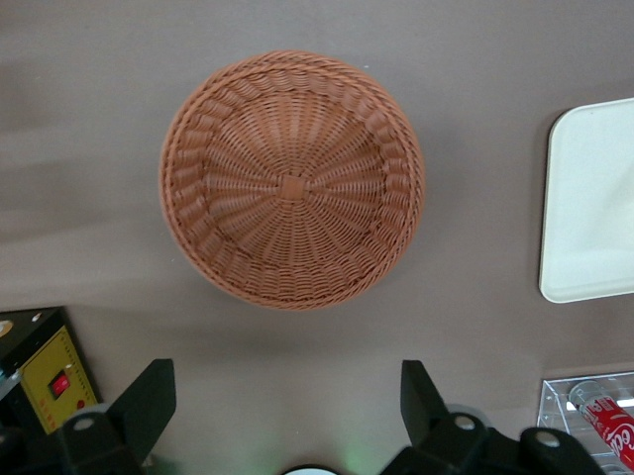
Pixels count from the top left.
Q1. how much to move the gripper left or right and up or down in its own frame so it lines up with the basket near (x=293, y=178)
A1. Go 0.7 inches left and 3.1 inches up.

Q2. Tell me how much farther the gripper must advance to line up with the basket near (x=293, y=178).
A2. That'd be 12.5 inches.

